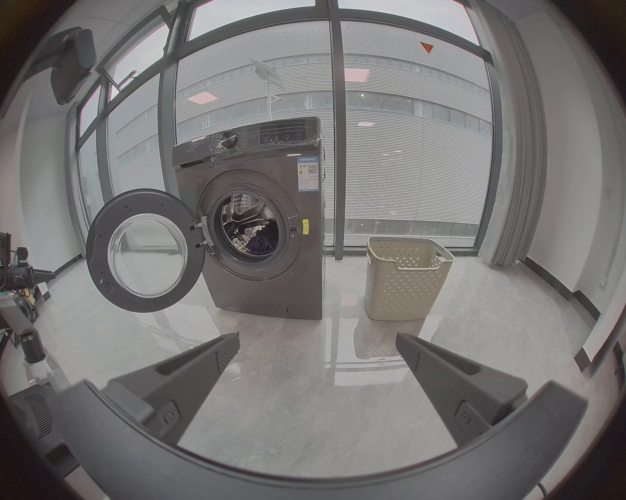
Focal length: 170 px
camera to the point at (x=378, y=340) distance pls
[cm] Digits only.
66.2

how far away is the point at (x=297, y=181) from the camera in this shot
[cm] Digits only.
51.5

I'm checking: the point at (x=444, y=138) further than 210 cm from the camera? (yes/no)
no

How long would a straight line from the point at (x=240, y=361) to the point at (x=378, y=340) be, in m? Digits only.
0.592

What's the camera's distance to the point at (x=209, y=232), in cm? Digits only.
63.8

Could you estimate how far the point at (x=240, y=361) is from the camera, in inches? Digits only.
23.0

